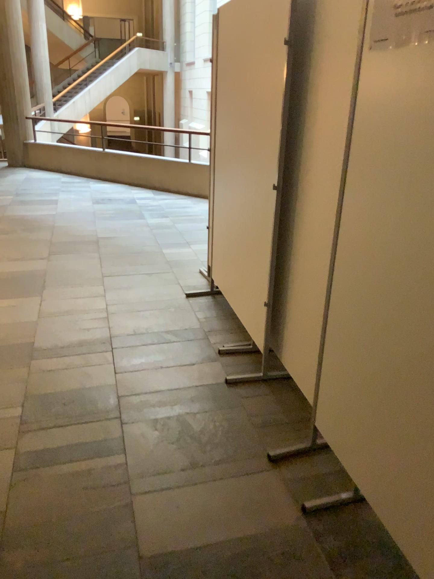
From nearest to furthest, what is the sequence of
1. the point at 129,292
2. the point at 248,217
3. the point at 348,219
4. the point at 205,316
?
the point at 348,219 < the point at 248,217 < the point at 205,316 < the point at 129,292

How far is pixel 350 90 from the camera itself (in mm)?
1614

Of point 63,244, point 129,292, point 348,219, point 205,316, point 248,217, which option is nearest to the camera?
point 348,219

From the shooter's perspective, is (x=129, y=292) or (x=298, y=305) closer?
(x=298, y=305)

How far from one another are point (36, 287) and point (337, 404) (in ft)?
8.86

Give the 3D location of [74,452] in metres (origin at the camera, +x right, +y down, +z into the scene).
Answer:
(-0.62, 0.71, 2.06)

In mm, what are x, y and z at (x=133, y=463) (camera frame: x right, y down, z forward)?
(-355, 737, 2008)

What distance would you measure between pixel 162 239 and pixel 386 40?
376 centimetres

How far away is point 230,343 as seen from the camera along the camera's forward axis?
9.73ft

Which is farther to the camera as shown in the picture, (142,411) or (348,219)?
(142,411)

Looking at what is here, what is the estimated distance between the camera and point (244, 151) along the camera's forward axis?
8.70ft

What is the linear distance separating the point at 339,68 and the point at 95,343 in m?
2.05

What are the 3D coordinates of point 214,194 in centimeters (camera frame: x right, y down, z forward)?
(-2, -64, 331)

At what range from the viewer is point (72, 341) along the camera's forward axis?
2965 millimetres

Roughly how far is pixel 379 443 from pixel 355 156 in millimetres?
950

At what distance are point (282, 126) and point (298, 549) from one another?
67.0 inches

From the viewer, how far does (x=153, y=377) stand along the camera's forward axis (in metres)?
2.62

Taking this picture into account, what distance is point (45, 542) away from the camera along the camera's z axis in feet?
5.41

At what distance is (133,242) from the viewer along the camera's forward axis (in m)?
4.89

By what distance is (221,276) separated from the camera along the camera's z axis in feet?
10.9

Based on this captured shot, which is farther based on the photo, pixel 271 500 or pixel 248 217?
pixel 248 217

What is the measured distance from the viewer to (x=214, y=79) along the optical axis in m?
3.06

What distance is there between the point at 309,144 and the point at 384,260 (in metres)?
0.77
